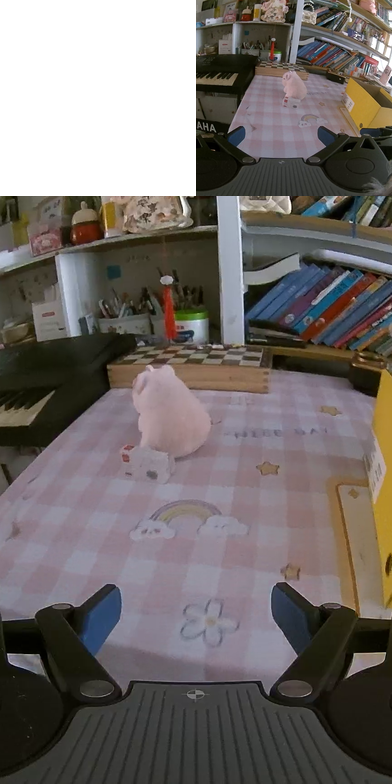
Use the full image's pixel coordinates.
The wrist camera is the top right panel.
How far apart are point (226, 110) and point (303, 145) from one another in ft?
3.014

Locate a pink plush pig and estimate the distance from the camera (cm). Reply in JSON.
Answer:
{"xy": [294, 85], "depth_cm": 38.3}

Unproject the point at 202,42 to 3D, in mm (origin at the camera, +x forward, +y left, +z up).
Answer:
(677, 806, 521)

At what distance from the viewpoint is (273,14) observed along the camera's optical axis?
20.30 inches

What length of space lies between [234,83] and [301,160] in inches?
18.20

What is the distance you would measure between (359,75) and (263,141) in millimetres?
937

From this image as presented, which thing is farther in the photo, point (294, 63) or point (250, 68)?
point (294, 63)

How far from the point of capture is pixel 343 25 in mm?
672

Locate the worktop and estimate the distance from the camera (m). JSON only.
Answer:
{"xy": [279, 120], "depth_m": 0.315}

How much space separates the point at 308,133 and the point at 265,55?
0.716m

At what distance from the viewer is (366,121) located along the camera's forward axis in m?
0.310

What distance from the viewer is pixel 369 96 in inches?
12.40

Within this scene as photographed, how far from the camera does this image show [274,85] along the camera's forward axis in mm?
501

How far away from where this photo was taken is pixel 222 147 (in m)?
0.063

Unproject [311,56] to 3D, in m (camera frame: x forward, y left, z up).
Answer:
(0.782, -0.131, 0.301)

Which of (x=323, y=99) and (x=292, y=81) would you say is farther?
(x=323, y=99)

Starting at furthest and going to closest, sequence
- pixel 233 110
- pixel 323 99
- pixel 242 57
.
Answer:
1. pixel 233 110
2. pixel 242 57
3. pixel 323 99

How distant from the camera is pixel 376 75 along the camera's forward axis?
0.857 metres

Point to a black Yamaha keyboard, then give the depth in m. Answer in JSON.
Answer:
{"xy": [204, 72], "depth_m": 0.463}

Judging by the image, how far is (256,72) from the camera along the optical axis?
0.563 m

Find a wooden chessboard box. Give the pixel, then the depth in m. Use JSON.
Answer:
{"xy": [282, 68], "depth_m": 0.580}
